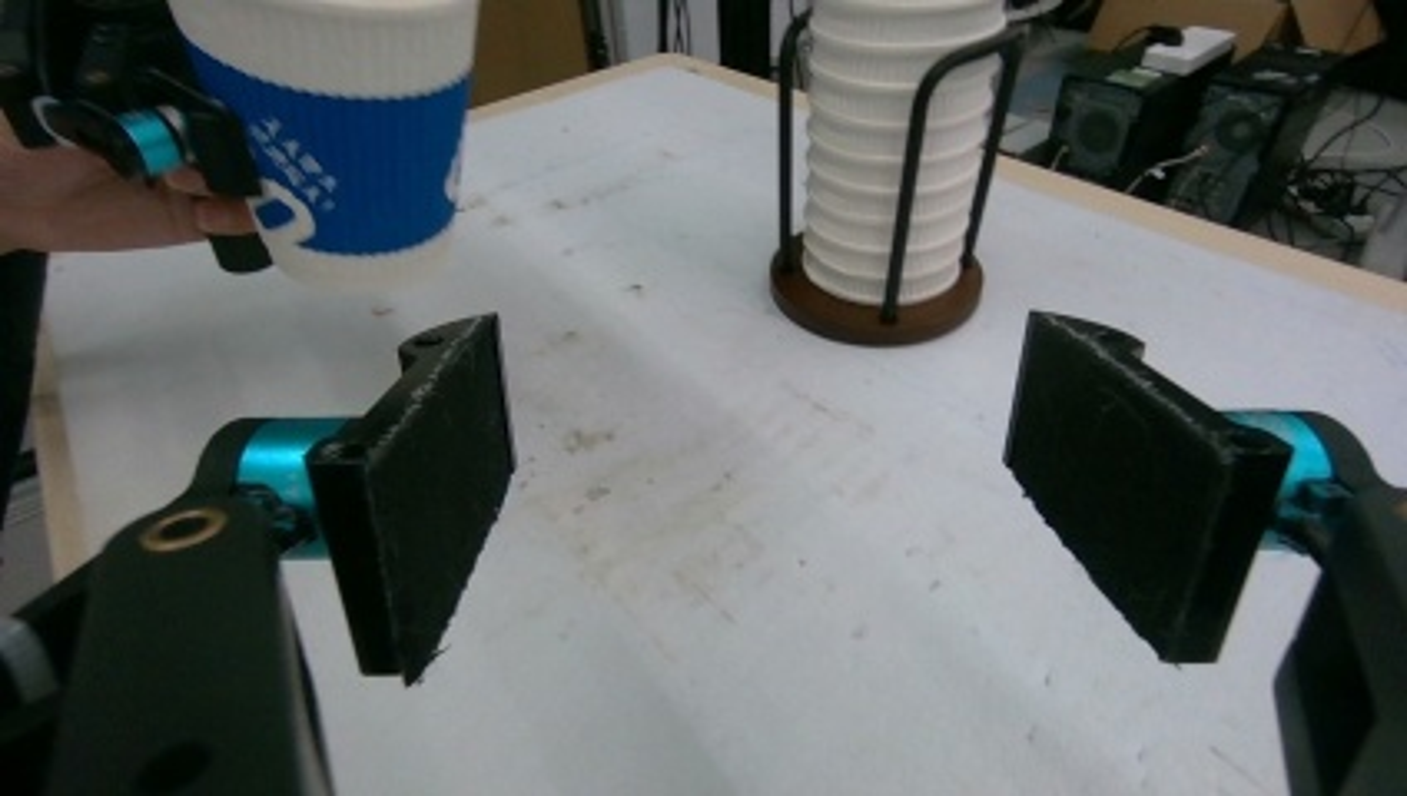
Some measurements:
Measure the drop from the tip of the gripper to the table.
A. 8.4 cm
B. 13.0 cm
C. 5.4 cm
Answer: B. 13.0 cm
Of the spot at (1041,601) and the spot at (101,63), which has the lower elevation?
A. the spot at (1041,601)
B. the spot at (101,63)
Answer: A. the spot at (1041,601)
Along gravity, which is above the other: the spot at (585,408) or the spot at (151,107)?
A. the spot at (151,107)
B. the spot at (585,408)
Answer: A. the spot at (151,107)
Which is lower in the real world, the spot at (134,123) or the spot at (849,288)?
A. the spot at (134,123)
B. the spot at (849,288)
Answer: B. the spot at (849,288)
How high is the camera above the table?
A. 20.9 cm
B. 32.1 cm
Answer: A. 20.9 cm
